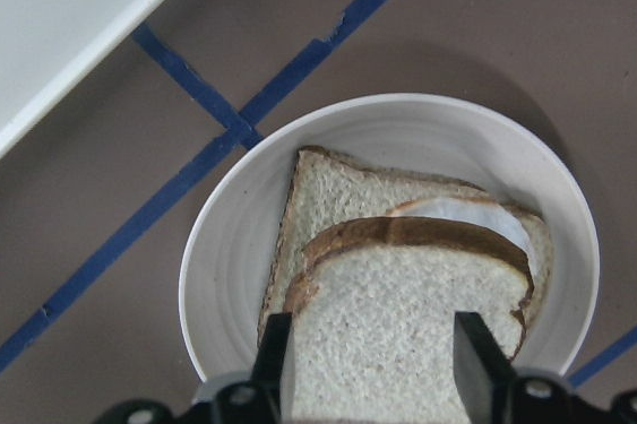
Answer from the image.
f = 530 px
Relative to my fingertips, how far to the side is the bread at pixel x=380, y=287?
=> 1.0 cm right
fingertips—the plate at pixel x=423, y=132 distance?
(1) 11.2 cm
(2) 19.4 cm
=> 1
Ignoring left-right and up-down, how far ahead of the fingers along the approach axis is the bread at pixel x=380, y=287?
(1) 1.8 cm
(2) 8.2 cm
(3) 3.8 cm
=> 2
